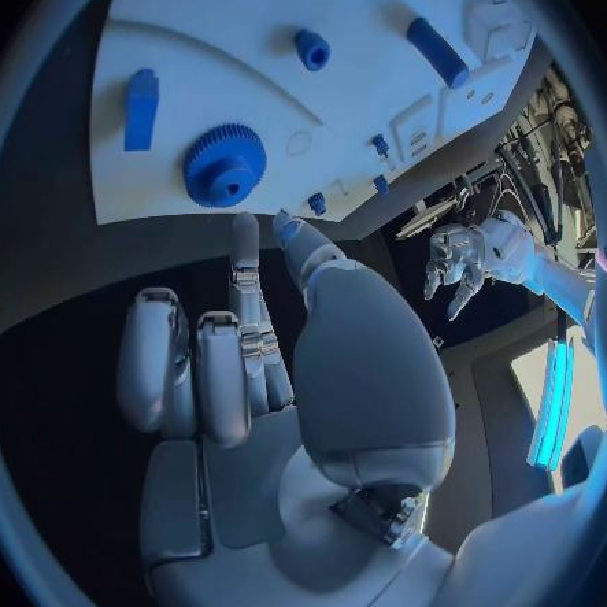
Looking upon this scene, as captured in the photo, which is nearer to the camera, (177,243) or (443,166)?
(177,243)

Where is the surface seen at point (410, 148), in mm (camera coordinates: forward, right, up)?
(191, 145, 166)

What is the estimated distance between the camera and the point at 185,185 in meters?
0.10

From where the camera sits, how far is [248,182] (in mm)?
115

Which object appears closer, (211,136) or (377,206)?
(211,136)

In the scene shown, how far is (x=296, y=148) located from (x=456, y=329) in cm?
299.5

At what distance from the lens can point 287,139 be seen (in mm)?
123

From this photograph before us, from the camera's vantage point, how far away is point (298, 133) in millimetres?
122

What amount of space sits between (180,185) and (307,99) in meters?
0.10

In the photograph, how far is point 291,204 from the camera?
223 millimetres

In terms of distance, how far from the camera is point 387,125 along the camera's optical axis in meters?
0.15

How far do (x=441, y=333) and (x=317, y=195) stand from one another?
285.7 cm

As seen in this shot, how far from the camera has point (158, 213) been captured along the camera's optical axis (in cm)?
11.3

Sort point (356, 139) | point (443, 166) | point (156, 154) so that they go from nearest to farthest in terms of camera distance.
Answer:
point (156, 154), point (356, 139), point (443, 166)

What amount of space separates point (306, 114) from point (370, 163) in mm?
141

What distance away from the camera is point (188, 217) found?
0.14 metres

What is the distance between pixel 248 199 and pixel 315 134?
3.22 inches

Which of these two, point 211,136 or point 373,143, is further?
point 373,143

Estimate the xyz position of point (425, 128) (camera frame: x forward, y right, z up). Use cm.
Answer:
(15.5, 14.8, 16.8)

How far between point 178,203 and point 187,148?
0.05 metres

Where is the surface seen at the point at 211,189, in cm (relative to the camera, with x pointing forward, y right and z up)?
(10.1, -5.9, 5.9)

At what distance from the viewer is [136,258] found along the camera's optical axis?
137 mm

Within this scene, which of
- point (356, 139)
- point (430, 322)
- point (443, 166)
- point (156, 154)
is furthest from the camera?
point (430, 322)
